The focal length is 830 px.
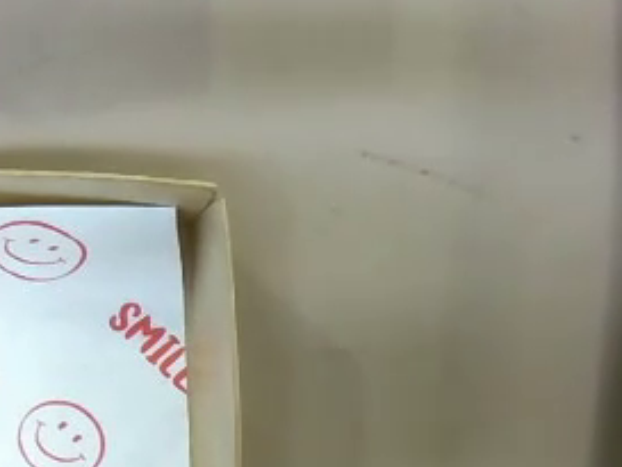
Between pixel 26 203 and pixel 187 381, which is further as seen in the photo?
pixel 187 381

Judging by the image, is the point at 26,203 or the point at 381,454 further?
the point at 381,454

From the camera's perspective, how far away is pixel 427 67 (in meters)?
0.148

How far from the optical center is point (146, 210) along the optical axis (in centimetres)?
13.7

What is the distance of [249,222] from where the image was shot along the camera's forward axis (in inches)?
5.96

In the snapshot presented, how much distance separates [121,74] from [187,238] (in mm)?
32

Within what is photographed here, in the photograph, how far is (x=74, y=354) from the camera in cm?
15.2

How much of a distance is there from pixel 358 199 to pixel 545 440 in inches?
2.44

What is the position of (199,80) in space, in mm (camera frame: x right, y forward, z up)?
(-19, 147, 28)

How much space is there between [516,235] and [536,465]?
1.88 inches

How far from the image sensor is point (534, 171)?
15.1 centimetres

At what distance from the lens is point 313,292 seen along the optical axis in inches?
6.06

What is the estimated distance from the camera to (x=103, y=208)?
134 mm

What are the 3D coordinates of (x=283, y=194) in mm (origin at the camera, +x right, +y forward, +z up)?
(-5, 151, 7)

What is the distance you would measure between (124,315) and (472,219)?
2.64 inches

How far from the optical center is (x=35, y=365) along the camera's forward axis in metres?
0.152

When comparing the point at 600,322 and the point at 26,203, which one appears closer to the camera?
the point at 26,203

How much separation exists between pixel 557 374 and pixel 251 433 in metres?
0.062

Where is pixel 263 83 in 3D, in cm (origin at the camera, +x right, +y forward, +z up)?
(-0.8, 14.7, 2.7)

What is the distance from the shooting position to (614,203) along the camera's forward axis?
0.153 meters
